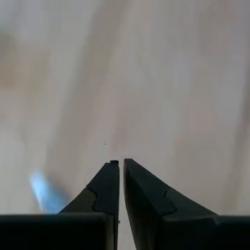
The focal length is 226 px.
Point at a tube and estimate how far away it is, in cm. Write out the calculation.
Location: (45, 191)
Edge pixels: (37, 201), (54, 183)
Size in the image = sqrt((54 - 37)**2 + (201 - 183)**2) = 25 px
True size ~ 2.9 cm
Distance from the camera = focal length * true size / size in the image = 226 * 2.9 / 25 = 26.2 cm
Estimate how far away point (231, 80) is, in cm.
19.4
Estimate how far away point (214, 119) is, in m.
0.193
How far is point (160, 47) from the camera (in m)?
0.235
